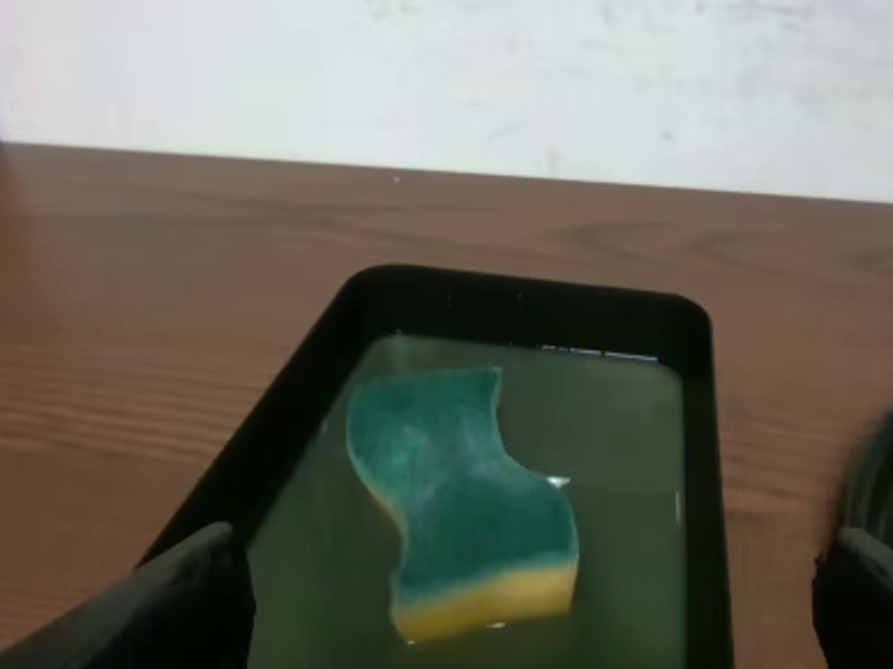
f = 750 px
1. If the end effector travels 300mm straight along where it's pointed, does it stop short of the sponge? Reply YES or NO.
NO
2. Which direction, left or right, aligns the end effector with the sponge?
left
